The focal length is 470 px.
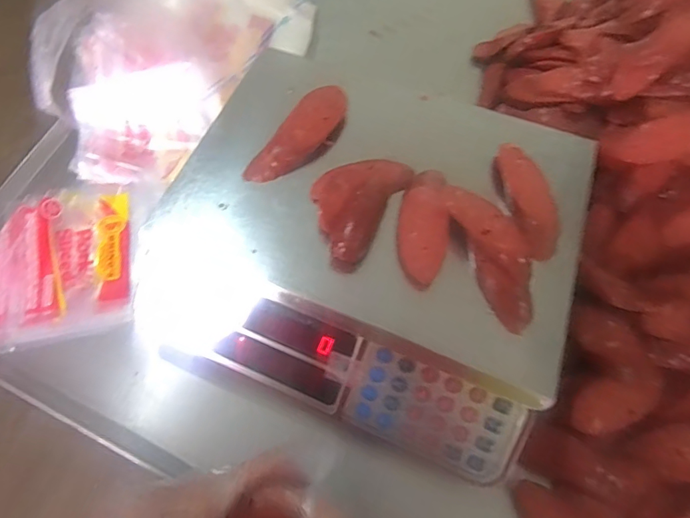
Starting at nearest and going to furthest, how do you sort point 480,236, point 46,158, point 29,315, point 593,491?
point 480,236
point 593,491
point 29,315
point 46,158

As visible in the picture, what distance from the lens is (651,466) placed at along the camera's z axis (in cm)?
42.5

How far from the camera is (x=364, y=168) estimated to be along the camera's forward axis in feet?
1.367

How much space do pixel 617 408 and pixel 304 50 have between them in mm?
529

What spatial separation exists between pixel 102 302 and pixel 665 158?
21.87 inches

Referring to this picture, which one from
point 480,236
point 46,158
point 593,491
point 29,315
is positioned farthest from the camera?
point 46,158

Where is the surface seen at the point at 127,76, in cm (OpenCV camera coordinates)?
(-26.3, -21.9, 51.9)

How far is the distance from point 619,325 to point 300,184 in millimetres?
308

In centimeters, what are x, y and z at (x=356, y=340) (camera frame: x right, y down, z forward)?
(0.8, 6.5, 39.4)

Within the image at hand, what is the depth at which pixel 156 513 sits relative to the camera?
0.995ft

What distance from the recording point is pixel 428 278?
380 mm

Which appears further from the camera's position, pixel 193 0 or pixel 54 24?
pixel 193 0

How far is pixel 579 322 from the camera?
1.482 ft

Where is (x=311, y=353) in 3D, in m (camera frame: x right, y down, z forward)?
(-0.031, 0.078, 0.407)

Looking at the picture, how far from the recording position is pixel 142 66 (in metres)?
0.517

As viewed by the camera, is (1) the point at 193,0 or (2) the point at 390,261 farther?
(1) the point at 193,0

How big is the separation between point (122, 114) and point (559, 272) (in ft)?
1.655

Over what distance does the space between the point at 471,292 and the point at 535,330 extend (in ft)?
0.174

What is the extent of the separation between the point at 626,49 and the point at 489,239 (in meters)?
0.257

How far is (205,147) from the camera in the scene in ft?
1.407

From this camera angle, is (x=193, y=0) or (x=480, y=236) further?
(x=193, y=0)

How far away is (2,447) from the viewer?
46.78 inches

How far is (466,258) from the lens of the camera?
0.395 meters
